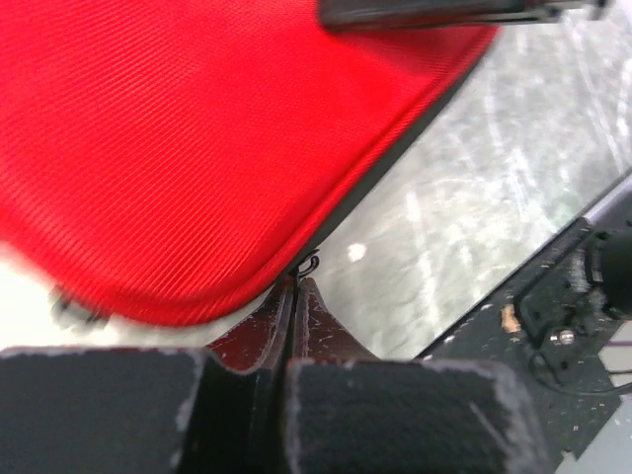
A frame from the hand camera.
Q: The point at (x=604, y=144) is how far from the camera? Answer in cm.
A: Depth: 34.5 centimeters.
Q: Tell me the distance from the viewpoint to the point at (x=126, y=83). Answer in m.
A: 0.113 meters, roughly.
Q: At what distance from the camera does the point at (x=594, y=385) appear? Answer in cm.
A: I'd estimate 27.6 centimeters.
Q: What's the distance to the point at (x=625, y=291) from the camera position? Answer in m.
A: 0.267 meters.
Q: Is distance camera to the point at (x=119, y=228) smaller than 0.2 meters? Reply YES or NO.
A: YES
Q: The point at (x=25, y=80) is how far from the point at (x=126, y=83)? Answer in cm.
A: ~2.6 centimeters
